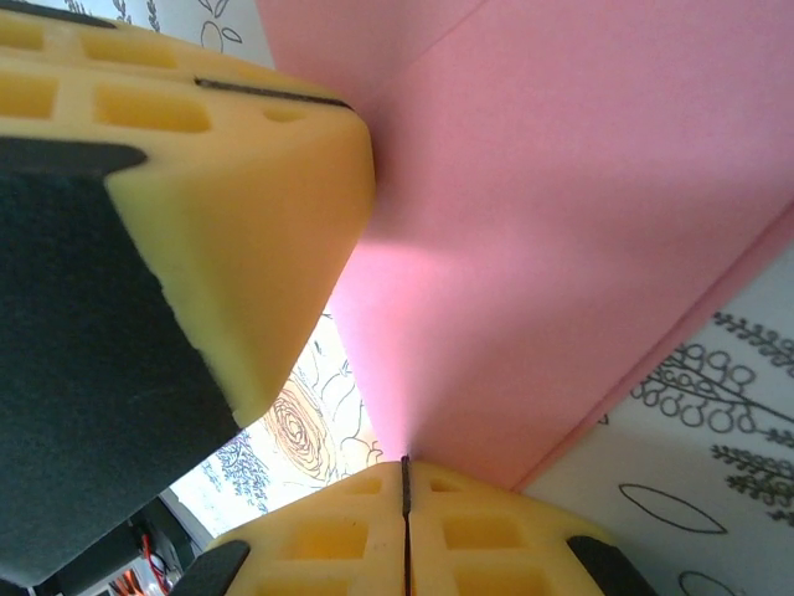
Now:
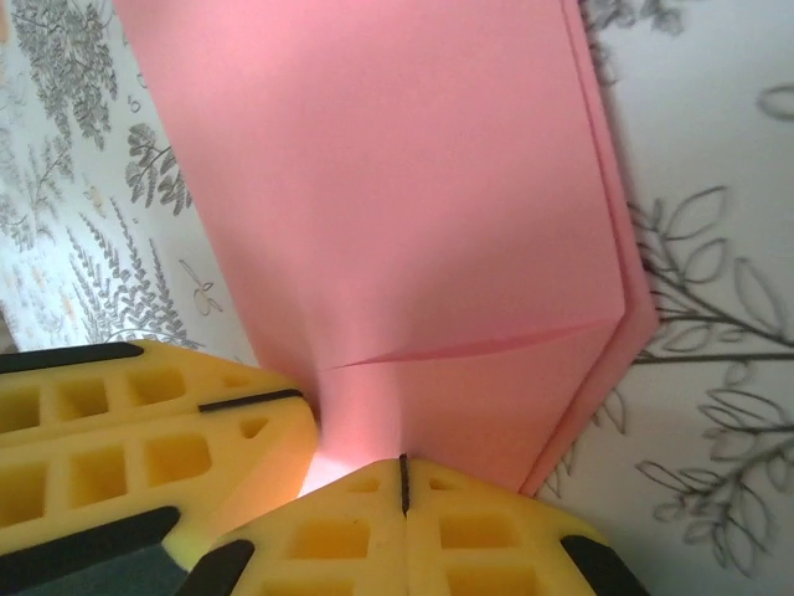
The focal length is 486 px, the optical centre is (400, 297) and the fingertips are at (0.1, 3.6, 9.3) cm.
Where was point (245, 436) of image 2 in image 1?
[269, 120]
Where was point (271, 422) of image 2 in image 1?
[310, 120]
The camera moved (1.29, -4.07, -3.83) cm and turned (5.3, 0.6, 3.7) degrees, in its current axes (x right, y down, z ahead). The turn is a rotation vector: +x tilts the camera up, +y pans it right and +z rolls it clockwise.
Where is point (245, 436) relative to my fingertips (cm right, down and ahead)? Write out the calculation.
In image 1: (269, 120)
Lens distortion: small
With the camera's turn undone = (269, 120) rotated by (-5.3, -0.6, -3.7) degrees = (258, 178)
Parallax in y = 178 - 436 = -258 px
Pixels from centre = 178 - 297 = -119 px
Depth = (focal length · move down - pixels from centre · move ahead) / parallax = (486 · (-4.07) - (-119) · (-3.83)) / (-258) = (-1978.02 - 455.77) / (-258) = -2433.79 / (-258) = 9.4 cm
Right of the camera = (x - centre x) · depth / focal length = (245 - 400) · 9.4 / 486 = -3.0 cm
Down from the camera = (y - centre y) · depth / focal length = (436 - 297) · 9.4 / 486 = 2.7 cm
Offset = (right, down, depth) - fingertips = (-3.0, 2.7, 9.4) - (0.1, 3.6, 9.3) = (-3.1, -0.9, 0.1) cm
Would closing now pinch that exact spot? maybe
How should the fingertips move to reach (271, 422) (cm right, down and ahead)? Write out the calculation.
In image 1: (310, 120)
Lens distortion: small
With the camera's turn undone = (310, 120) rotated by (-5.3, -0.6, -3.7) degrees = (298, 175)
Parallax in y = 175 - 422 = -247 px
Pixels from centre = 175 - 297 = -122 px
Depth = (focal length · move down - pixels from centre · move ahead) / parallax = (486 · (-4.07) - (-122) · (-3.83)) / (-247) = (-1978.02 - 467.26) / (-247) = -2445.28 / (-247) = 9.9 cm
Right of the camera = (x - centre x) · depth / focal length = (271 - 400) · 9.9 / 486 = -2.6 cm
Down from the camera = (y - centre y) · depth / focal length = (422 - 297) · 9.9 / 486 = 2.5 cm
Offset = (right, down, depth) - fingertips = (-2.6, 2.5, 9.9) - (0.1, 3.6, 9.3) = (-2.7, -1.1, 0.6) cm
Would closing now pinch that exact spot? maybe
